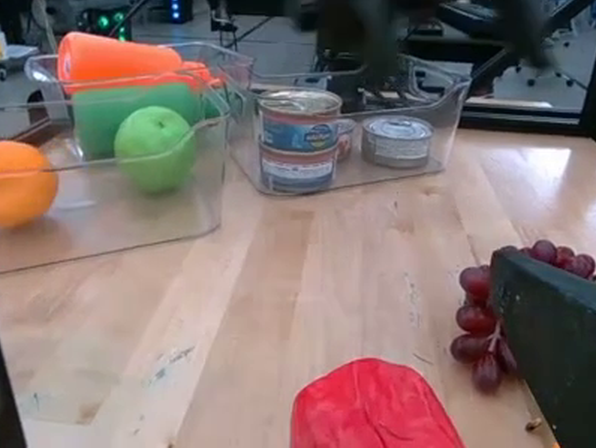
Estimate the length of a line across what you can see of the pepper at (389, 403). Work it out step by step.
True span ~ 6.2 cm
Endpoints: (294, 403), (442, 403)
Apparent span = 442 - 294 = 148 px
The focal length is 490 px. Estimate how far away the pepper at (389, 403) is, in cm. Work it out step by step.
Depth = focal length * true span / apparent span = 490 * 6.2 / 148 = 20.5 cm
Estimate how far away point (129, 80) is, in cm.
53.2
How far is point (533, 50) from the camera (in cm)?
28.8
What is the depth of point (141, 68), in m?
0.559
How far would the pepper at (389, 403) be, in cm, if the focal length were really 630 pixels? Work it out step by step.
Depth = focal length * true span / apparent span = 630 * 6.2 / 148 = 26.4 cm
